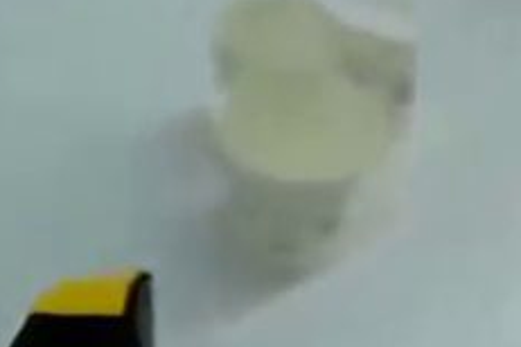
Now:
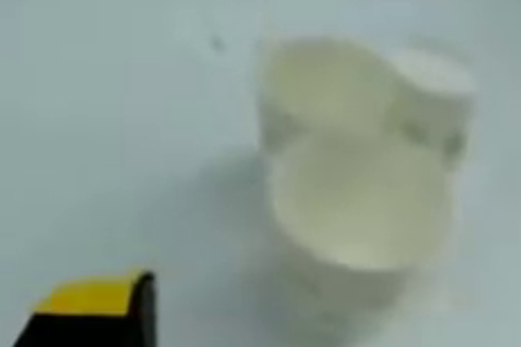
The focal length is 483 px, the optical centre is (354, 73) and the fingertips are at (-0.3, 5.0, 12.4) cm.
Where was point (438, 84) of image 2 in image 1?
[381, 31]
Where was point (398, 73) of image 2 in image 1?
[341, 25]
